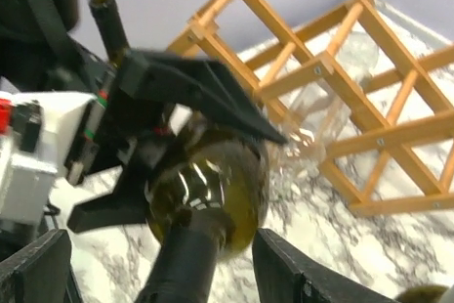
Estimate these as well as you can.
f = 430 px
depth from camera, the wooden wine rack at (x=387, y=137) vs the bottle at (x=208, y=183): farther
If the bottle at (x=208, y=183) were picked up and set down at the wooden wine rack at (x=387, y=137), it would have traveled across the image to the right.
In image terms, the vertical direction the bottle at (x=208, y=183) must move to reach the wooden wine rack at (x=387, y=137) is up.
